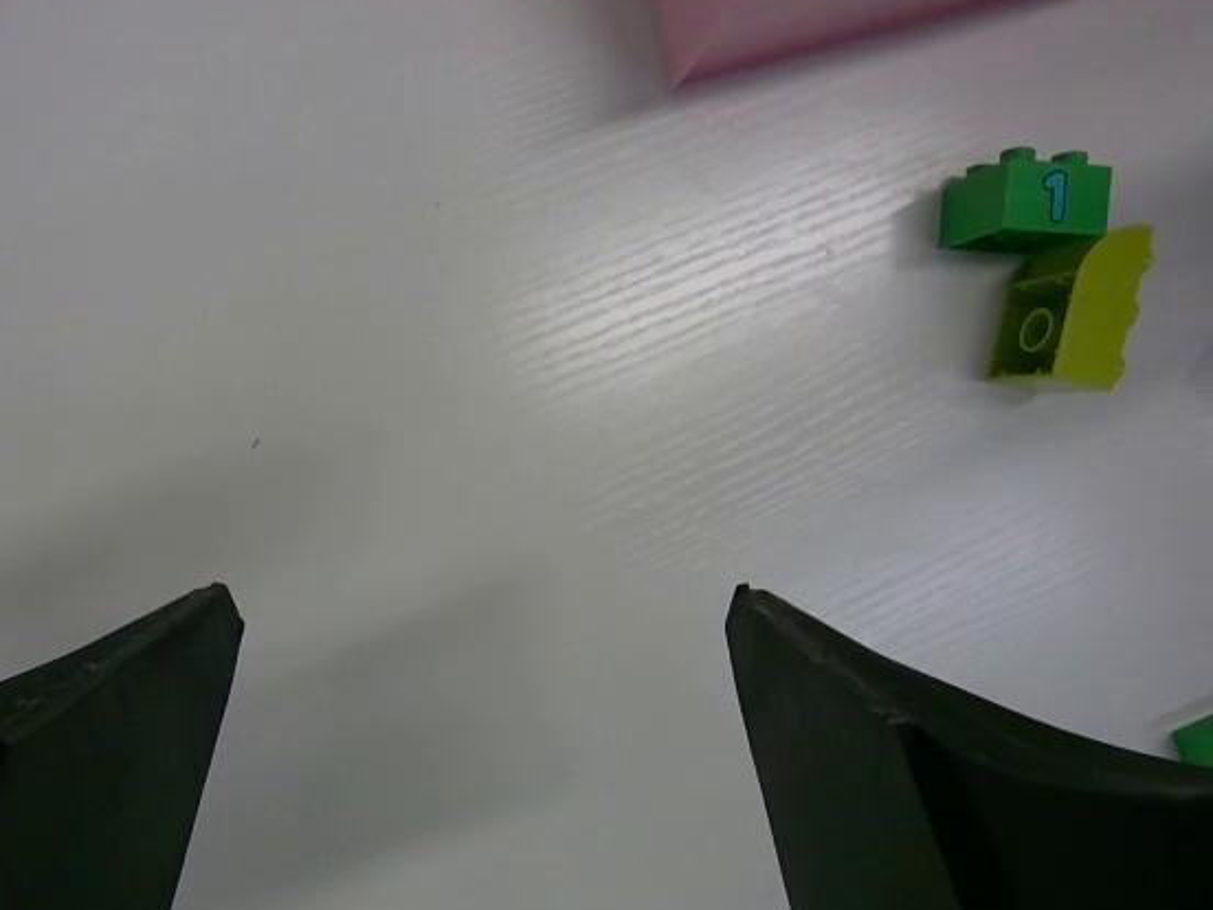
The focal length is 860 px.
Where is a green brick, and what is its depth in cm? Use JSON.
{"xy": [1027, 198], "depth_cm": 23.7}
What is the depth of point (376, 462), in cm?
25.7
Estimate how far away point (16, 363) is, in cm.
24.5
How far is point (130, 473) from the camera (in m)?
0.25
